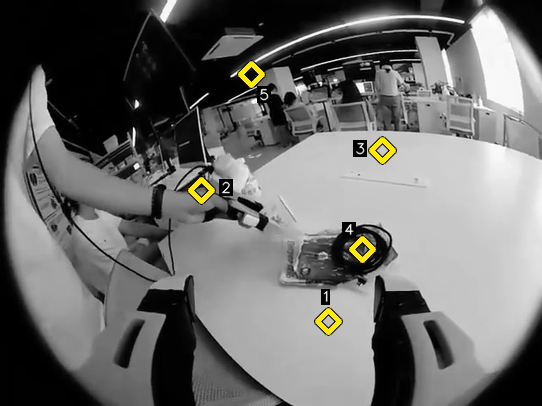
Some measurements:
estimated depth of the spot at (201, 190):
12.1 inches
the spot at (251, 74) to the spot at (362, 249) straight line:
226.7 inches
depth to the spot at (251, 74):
175.8 inches
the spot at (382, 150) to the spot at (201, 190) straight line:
27.8 inches
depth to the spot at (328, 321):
8.4 inches
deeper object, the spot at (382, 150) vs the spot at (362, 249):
the spot at (382, 150)
